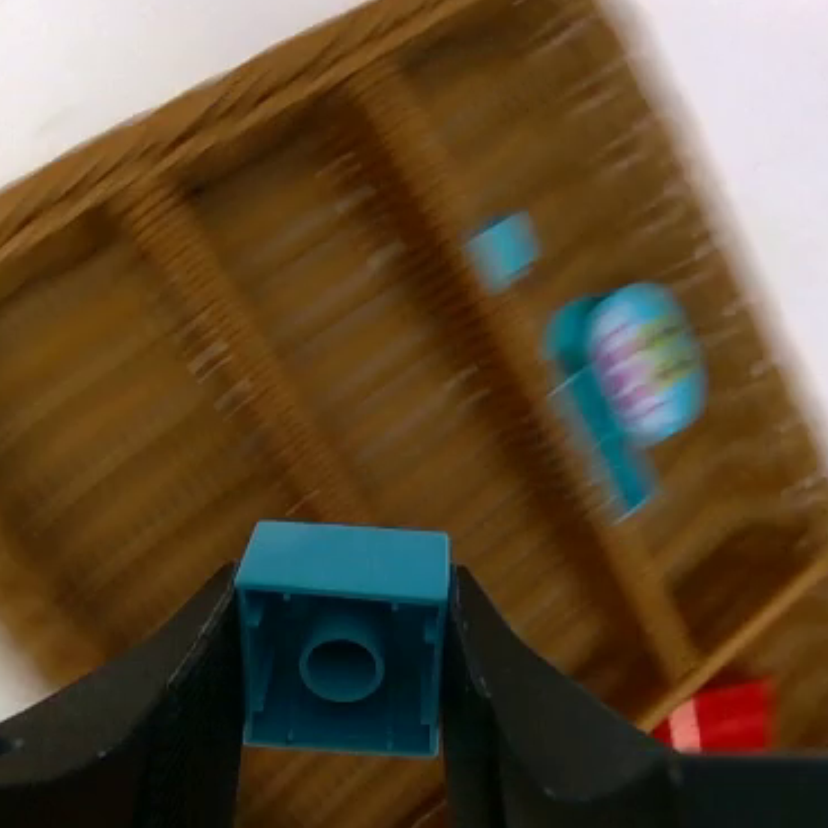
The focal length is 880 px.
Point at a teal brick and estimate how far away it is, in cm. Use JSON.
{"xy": [505, 250], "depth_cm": 33.0}
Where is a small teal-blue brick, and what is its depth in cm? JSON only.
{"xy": [345, 637], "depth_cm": 12.7}
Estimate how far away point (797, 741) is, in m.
0.425
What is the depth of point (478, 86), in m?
0.347
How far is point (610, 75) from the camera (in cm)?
32.4
